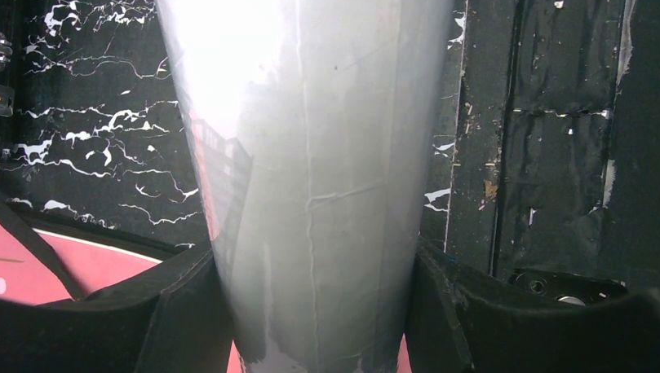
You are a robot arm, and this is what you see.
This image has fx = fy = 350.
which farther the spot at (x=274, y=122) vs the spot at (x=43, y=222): The spot at (x=43, y=222)
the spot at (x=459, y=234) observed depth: 26.3 cm
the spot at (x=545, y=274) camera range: 24.7 cm
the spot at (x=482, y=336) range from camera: 6.7 cm
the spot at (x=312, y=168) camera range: 6.7 cm
